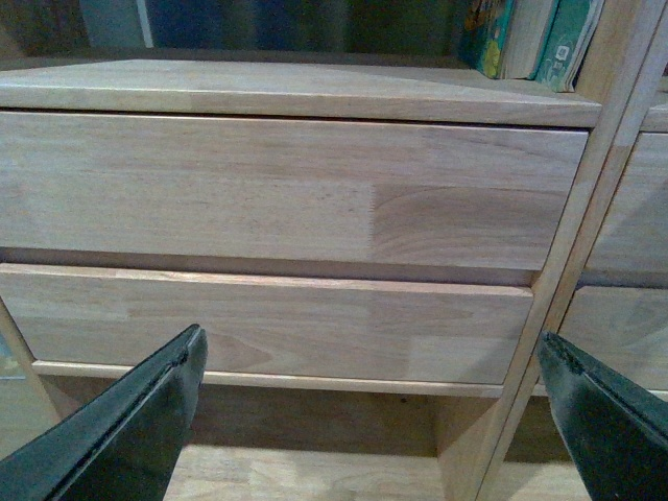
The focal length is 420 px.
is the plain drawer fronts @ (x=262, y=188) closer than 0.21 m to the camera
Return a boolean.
False
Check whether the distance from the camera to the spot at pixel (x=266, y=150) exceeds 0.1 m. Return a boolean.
True
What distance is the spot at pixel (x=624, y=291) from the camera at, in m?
Approximately 0.409 m.
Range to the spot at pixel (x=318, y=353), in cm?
It's roughly 46.4 cm from the lens.
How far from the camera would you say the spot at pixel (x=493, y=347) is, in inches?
Roughly 17.7 in from the viewpoint.
